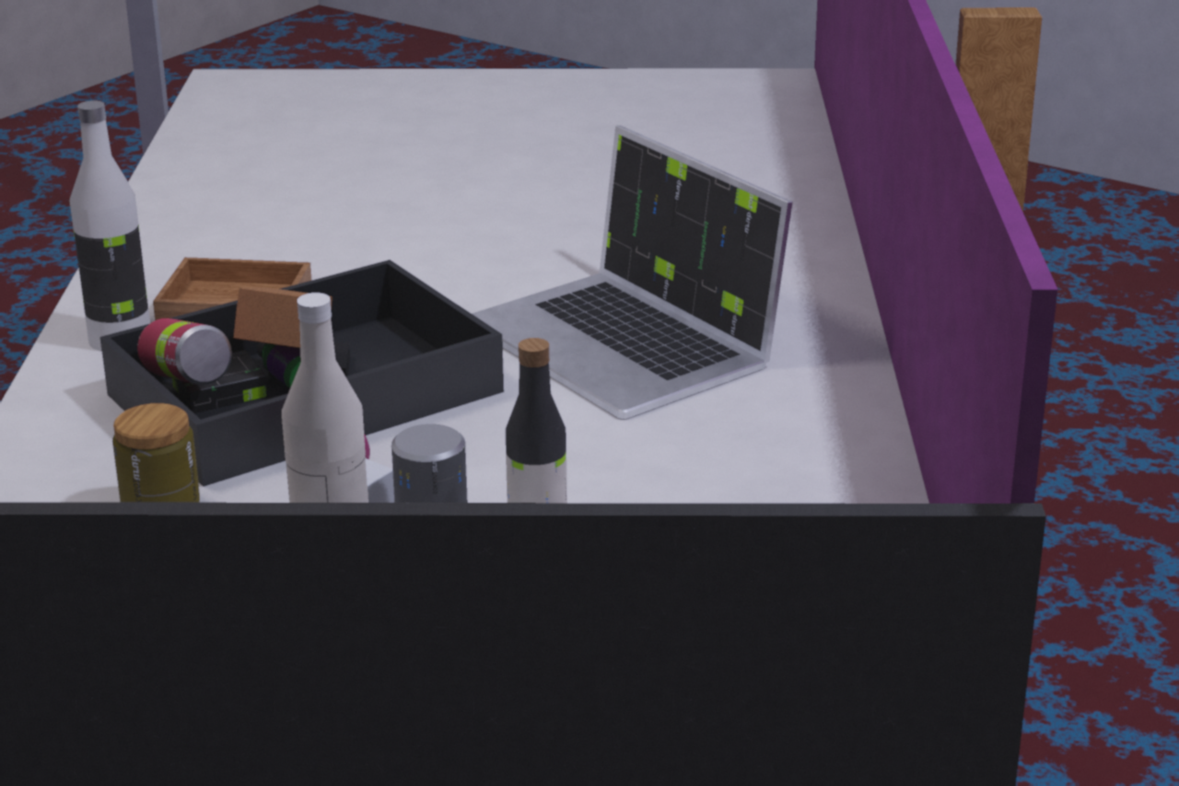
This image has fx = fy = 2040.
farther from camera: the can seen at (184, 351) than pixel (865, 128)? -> no
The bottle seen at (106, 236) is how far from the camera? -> around 2.4 m
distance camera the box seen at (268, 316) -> around 2.3 m
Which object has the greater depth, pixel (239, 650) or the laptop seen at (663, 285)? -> the laptop seen at (663, 285)
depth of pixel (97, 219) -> around 2.4 m
